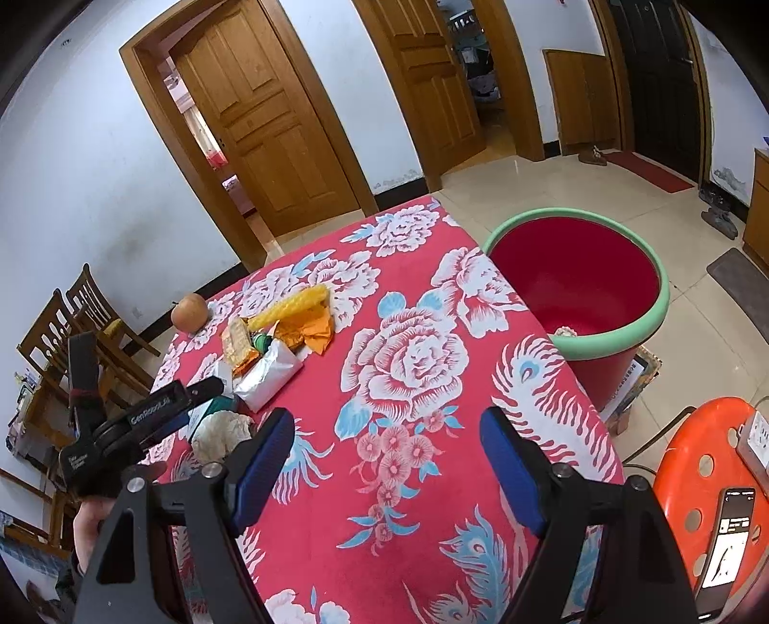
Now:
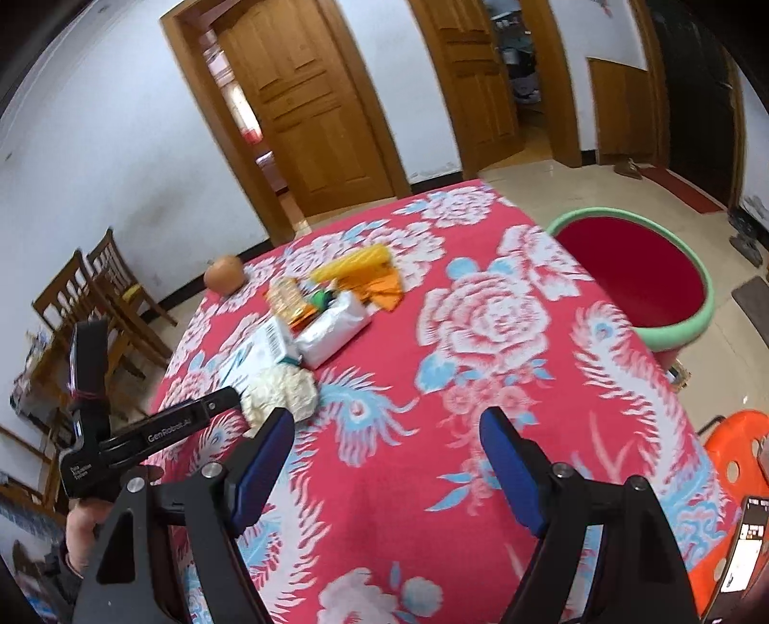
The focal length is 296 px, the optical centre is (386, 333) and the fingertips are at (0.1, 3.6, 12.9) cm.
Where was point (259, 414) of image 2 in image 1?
[205, 455]
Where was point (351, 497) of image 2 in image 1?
[280, 530]
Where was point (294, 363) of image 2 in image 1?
[232, 409]
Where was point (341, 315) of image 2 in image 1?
[272, 364]
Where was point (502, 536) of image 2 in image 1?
[399, 576]
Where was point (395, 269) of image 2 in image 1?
[330, 307]
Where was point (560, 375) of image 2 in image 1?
[470, 423]
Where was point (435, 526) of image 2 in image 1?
[345, 561]
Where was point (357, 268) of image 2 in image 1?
[292, 312]
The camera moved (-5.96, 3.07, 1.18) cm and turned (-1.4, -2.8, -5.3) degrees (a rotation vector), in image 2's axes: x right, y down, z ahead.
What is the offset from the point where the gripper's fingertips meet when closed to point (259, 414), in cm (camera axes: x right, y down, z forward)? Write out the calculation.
Same point in image 1: (205, 455)
Lens distortion: too large to triangulate
Estimated depth ≈ 20.0 cm
Right of the camera ≈ -9.5 cm
Down from the camera ≈ 6.1 cm
From the fingertips = (right, down, depth) - fingertips = (-9.5, 6.1, 20.0) - (0.1, 3.6, 12.9) = (-9.6, 2.5, 7.1) cm
Between the fingers? no
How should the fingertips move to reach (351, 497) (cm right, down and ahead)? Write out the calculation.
Same point in image 1: (280, 530)
Lens distortion: too large to triangulate
Estimated depth ≈ 17.0 cm
Right of the camera ≈ -2.3 cm
Down from the camera ≈ 10.7 cm
From the fingertips = (right, down, depth) - fingertips = (-2.3, 10.7, 17.0) - (0.1, 3.6, 12.9) = (-2.4, 7.1, 4.1) cm
Between the fingers? no
